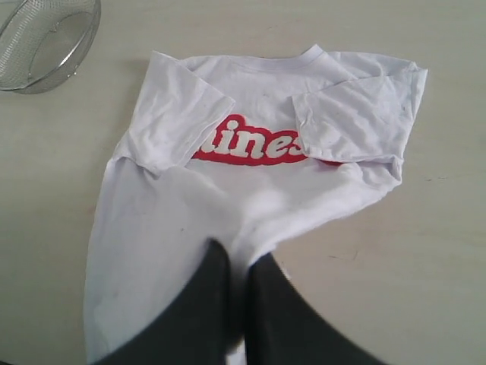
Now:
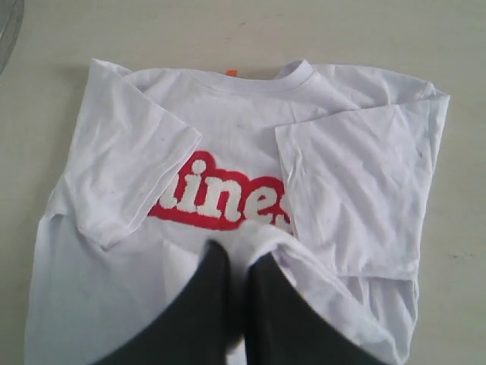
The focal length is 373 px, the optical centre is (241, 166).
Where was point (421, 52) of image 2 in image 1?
[407, 42]
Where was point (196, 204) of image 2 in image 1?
[229, 148]
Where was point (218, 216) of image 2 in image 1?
[245, 156]
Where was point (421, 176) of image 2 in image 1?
[404, 121]
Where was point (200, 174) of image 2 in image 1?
[233, 130]
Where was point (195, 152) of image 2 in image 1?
[230, 115]
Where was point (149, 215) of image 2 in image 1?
[193, 158]
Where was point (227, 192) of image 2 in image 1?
[254, 141]
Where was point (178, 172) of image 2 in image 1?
[216, 128]
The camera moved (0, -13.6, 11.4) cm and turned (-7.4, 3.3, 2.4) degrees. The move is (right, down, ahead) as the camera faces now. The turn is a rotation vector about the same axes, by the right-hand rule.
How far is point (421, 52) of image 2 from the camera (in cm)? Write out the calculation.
In image 1: (407, 42)
Lens distortion: small
Without the rotation = (407, 42) rotated by (7.4, -3.3, -2.4) degrees = (384, -17)
Disparity in y = -17 - 52 = -69 px
Pixels from centre = -17 - 166 = -183 px
Depth = (focal length × move down - pixels from centre × move ahead) / disparity = (373 × (-13.6) - (-183) × 11.4) / (-69) = (-5072.8 - (-2086.2)) / (-69) = -2986.6 / (-69) = 43.3 cm
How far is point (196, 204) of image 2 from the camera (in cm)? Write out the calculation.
In image 1: (229, 148)
Lens distortion: small
Without the rotation = (229, 148) rotated by (7.4, -3.3, -2.4) degrees = (205, 100)
Disparity in y = 100 - 204 = -104 px
Pixels from centre = 100 - 166 = -66 px
Depth = (focal length × move down - pixels from centre × move ahead) / disparity = (373 × (-13.6) - (-66) × 11.4) / (-104) = (-5072.8 - (-752.4)) / (-104) = -4320.4 / (-104) = 41.5 cm
